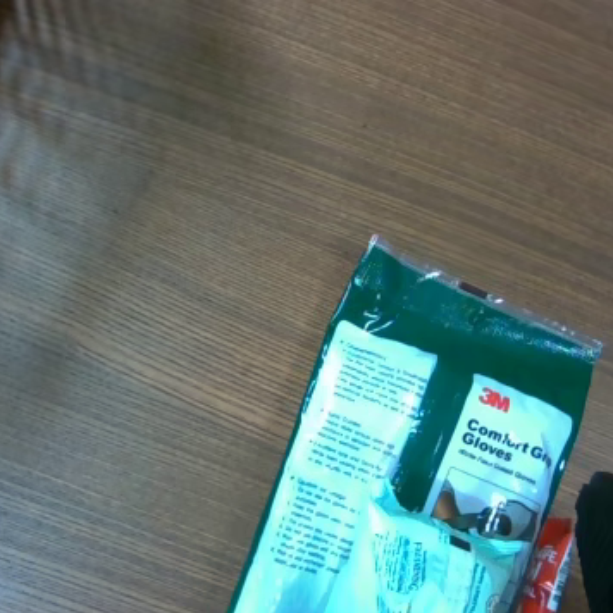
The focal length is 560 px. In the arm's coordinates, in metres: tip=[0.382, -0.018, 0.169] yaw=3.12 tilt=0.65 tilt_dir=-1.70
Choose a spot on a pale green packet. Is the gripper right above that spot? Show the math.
Pale green packet: at (426, 570)
Where the gripper would land: (250, 450)
Error right in the image ≈ 0.072 m
Error up in the image ≈ -0.044 m
Image right, in the arm's axes = (cos(yaw), sin(yaw)) = (cos(3.12), sin(3.12)) = (-1.000, 0.022)
Image up, in the arm's axes = (-sin(yaw), cos(yaw)) = (-0.022, -1.000)
Move = error right × image right + error up × image up = 0.072 × (-1.000, 0.022) + (-0.044) × (-0.022, -1.000) = (-0.071, 0.046) m
Goal = tip + move = (0.382, -0.018) + (-0.071, 0.046) = (0.311, 0.028) m
Length of the move = √((-0.071)² + 0.046²) = 0.085 m
Lined up (within 0.02 m)? 0.085 ≥ 0.02, so no
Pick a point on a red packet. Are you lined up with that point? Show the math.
Red packet: at (548, 574)
Where the gripper would land: (250, 450)
Error right in the image ≈ 0.136 m
Error up in the image ≈ -0.052 m
Image right, in the arm's axes = (cos(yaw), sin(yaw)) = (cos(3.12), sin(3.12)) = (-1.000, 0.022)
Image up, in the arm's axes = (-sin(yaw), cos(yaw)) = (-0.022, -1.000)
Move = error right × image right + error up × image up = 0.136 × (-1.000, 0.022) + (-0.052) × (-0.022, -1.000) = (-0.135, 0.055) m
Goal = tip + move = (0.382, -0.018) + (-0.135, 0.055) = (0.247, 0.037) m
Length of the move = √((-0.135)² + 0.055²) = 0.146 m
Lined up (within 0.02 m)? 0.146 ≥ 0.02, so no
